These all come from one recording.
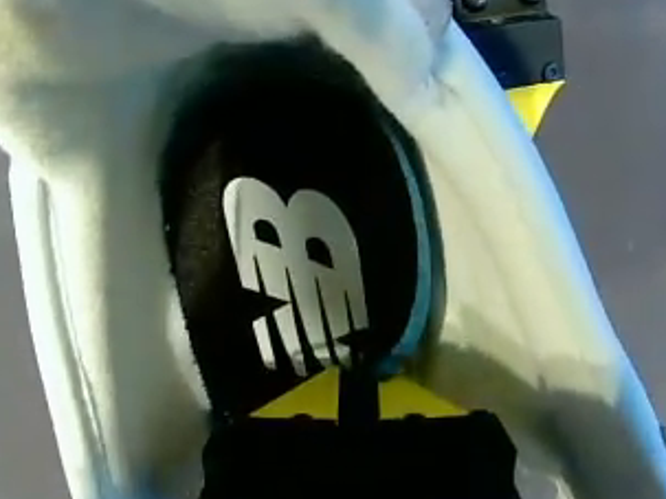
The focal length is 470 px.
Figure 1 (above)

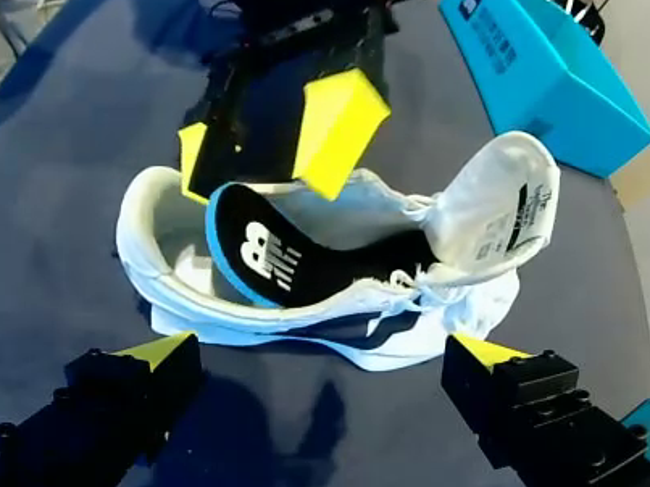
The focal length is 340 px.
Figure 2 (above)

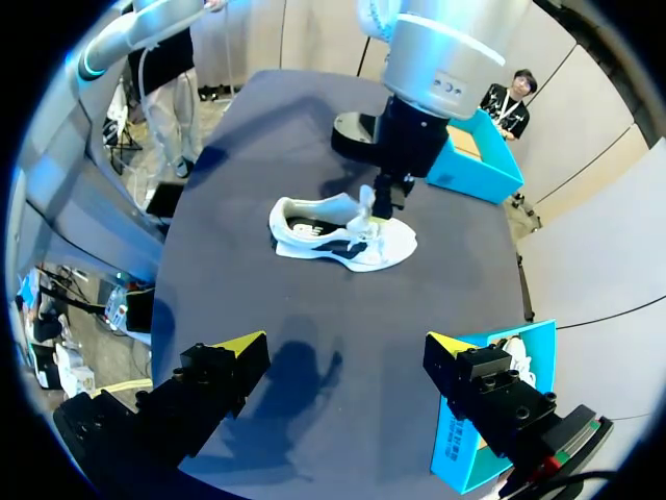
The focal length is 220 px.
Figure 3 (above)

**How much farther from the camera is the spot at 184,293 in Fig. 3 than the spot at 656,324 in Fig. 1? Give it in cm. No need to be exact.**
23

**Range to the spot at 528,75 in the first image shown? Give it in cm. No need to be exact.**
8

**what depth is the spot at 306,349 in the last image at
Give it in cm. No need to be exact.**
38

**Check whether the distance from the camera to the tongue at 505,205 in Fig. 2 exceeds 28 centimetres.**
No

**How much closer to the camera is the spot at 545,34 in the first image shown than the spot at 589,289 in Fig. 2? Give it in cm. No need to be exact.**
27

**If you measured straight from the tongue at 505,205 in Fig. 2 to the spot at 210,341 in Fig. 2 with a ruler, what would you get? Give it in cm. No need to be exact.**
20

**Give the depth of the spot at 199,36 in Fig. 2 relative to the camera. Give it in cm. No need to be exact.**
33

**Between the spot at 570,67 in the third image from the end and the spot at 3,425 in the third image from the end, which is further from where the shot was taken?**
spot at 3,425 in the third image from the end

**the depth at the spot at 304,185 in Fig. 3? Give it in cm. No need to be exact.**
48

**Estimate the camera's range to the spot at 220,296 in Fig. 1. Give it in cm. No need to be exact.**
10

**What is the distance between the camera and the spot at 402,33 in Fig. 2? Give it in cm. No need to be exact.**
44

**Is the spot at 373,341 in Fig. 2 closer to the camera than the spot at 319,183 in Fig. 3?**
Yes

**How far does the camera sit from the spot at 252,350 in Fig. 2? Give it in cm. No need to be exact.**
23

